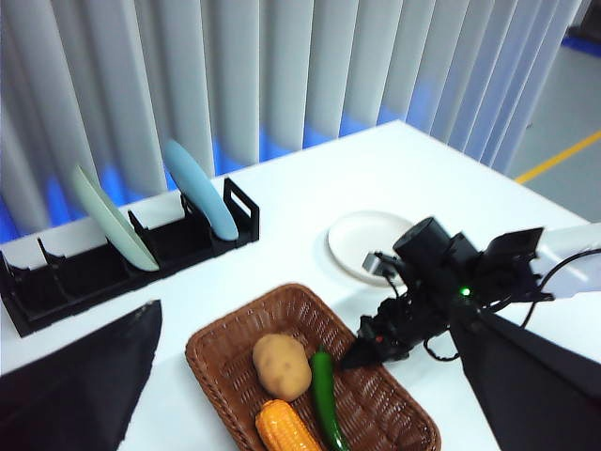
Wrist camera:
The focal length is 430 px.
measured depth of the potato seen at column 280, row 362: 55 centimetres
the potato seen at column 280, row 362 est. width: 7 centimetres
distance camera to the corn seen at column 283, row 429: 49 centimetres
